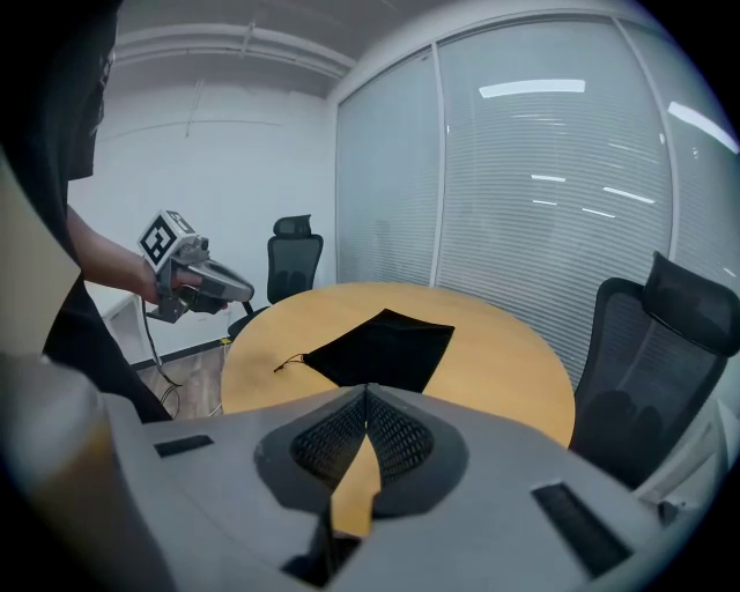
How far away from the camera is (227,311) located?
1374 mm

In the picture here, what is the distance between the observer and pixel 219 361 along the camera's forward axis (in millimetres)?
1212

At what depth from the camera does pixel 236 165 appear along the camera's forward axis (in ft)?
3.421

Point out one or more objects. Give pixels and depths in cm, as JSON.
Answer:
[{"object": "bag", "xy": [387, 343], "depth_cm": 42.4}]

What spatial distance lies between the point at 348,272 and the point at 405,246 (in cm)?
70.4

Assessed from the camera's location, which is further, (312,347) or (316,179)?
(316,179)

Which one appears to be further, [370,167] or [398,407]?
[370,167]

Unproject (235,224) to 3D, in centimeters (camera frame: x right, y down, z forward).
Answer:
(-114.4, -61.6, 120.5)

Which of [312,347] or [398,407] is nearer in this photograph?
[398,407]

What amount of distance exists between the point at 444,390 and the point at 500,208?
788 mm

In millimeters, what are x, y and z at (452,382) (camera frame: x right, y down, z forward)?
(163, 168, 306)

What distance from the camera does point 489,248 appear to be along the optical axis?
70.1 centimetres

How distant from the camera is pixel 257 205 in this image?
1.248 m

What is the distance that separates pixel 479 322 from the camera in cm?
54.3

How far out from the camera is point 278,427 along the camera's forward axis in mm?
53

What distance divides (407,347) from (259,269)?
1.551m

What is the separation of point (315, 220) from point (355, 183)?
0.519 meters

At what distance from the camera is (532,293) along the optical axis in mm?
590
